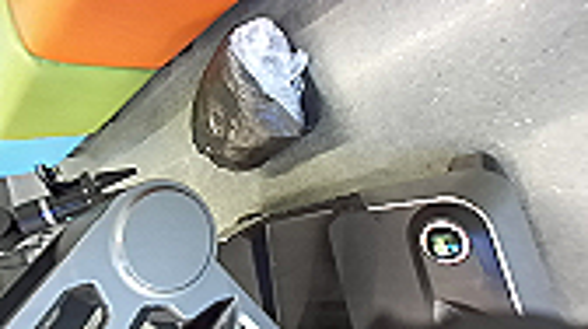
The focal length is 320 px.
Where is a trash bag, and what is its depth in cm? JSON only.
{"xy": [246, 117], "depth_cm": 69.0}
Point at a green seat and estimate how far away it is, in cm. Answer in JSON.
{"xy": [61, 99], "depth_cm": 97.4}
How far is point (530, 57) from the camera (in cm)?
54.2
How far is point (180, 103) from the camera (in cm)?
115.2
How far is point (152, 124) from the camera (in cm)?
129.0
